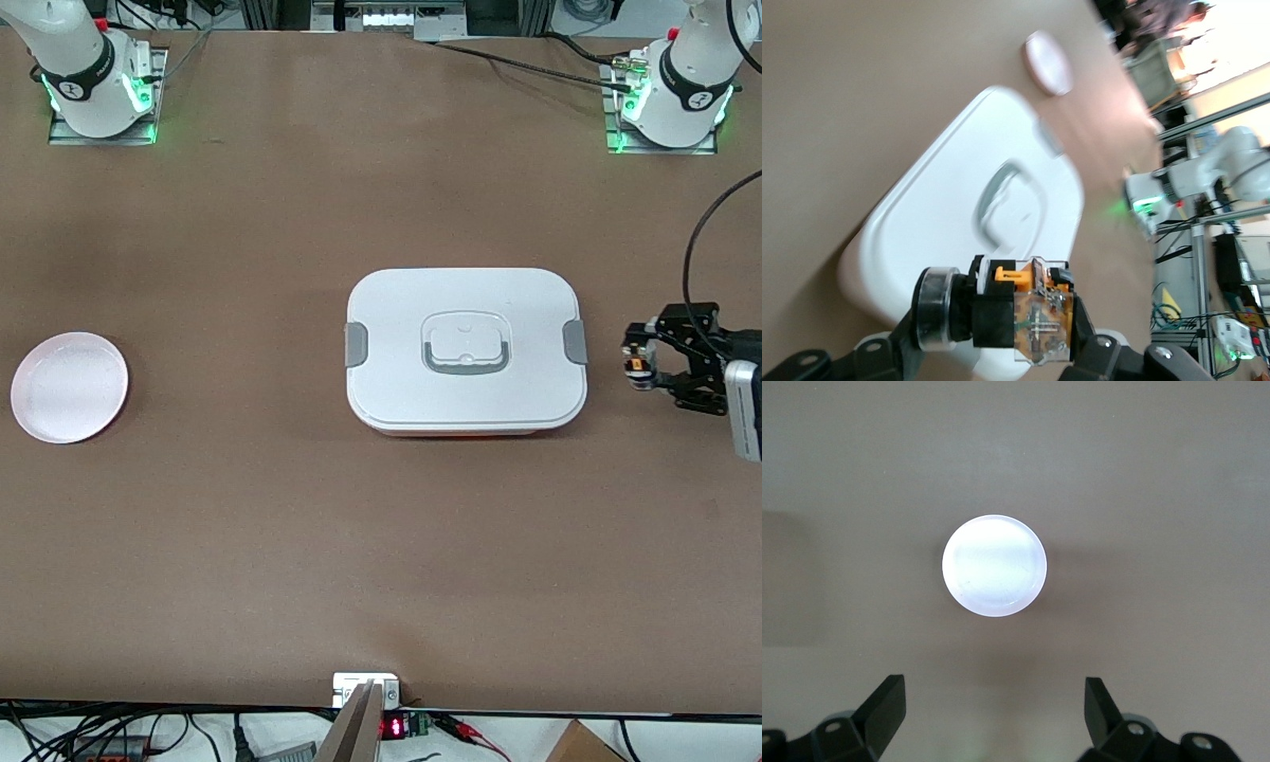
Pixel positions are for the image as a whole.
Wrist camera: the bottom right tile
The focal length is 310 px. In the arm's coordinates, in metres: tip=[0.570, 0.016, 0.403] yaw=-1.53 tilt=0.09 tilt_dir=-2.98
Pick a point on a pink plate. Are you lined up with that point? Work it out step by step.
Pink plate: at (994, 566)
Where the gripper would land: (1007, 561)
Gap right in the picture ≈ -0.023 m
Gap up in the picture ≈ -0.008 m
Picture right, in the arm's axes = (cos(yaw), sin(yaw)) = (cos(-1.53), sin(-1.53)) = (0.041, -0.999)
Picture up, in the arm's axes = (-sin(yaw), cos(yaw)) = (0.999, 0.041)
Move = gap right · picture right + gap up · picture up = -0.023 · (0.041, -0.999) + (-0.008) · (0.999, 0.041) = (-0.009, 0.023) m
Target = tip + move = (0.570, 0.016) + (-0.009, 0.023) = (0.561, 0.039) m
Distance to move = √((-0.009)² + 0.023²) = 0.025 m
Lined up (within 0.02 m)? 0.025 ≥ 0.02, so no
